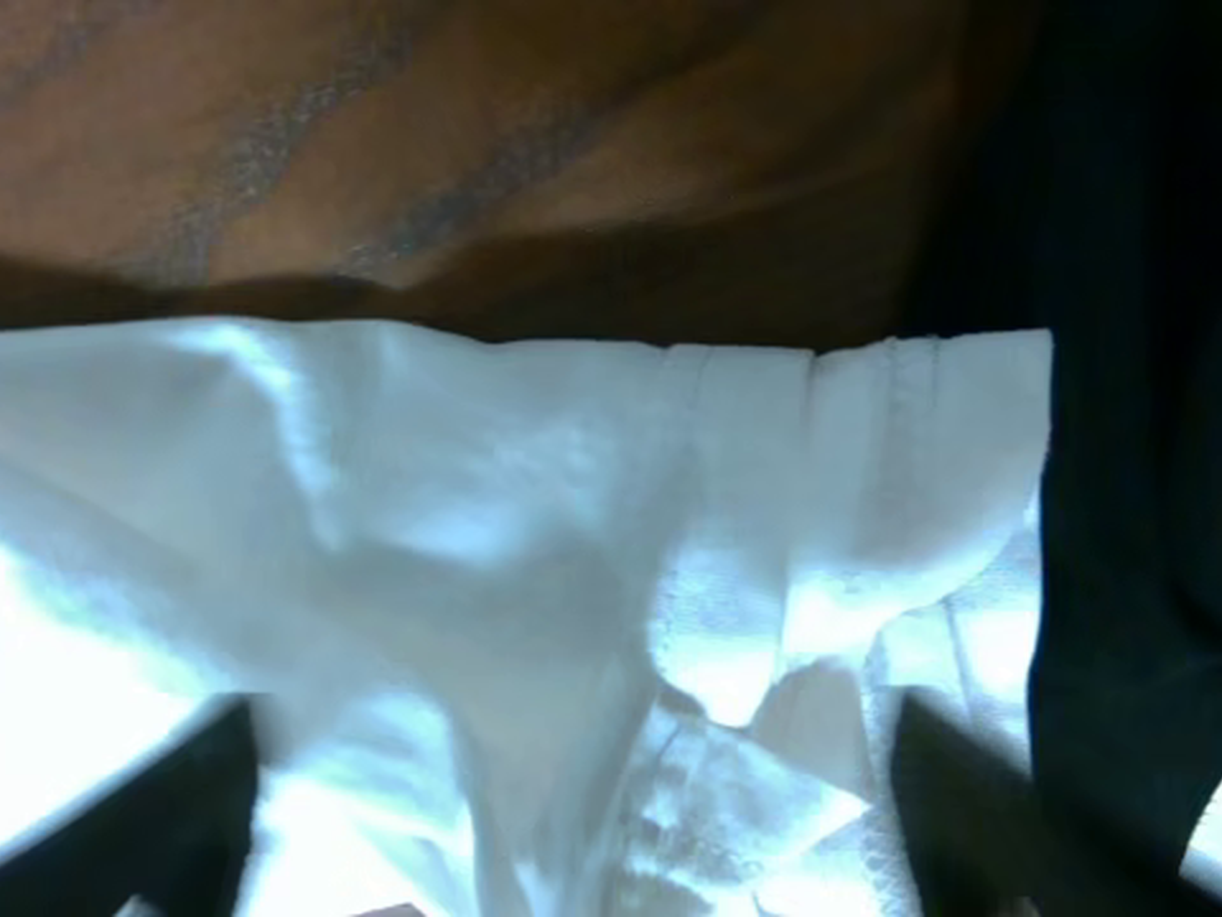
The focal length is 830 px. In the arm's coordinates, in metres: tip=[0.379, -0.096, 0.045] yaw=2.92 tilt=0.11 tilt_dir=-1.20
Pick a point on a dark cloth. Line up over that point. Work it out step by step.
Dark cloth: pixel (1167, 225)
Where the gripper would land: (583, 598)
Gap right in the picture ≈ 0.079 m
Gap up in the picture ≈ 0.057 m
Picture right, in the arm's axes = (cos(yaw), sin(yaw)) = (cos(2.92), sin(2.92)) = (-0.976, 0.220)
Picture up, in the arm's axes = (-sin(yaw), cos(yaw)) = (-0.220, -0.976)
Move = gap right · picture right + gap up · picture up = 0.079 · (-0.976, 0.220) + 0.057 · (-0.220, -0.976) = (-0.090, -0.038) m
Target = tip + move = (0.379, -0.096) + (-0.090, -0.038) = (0.289, -0.134) m
Distance to move = √((-0.090)² + (-0.038)²) = 0.098 m
Lined up to begin with (within 0.02 m)? 0.098 ≥ 0.02, so no
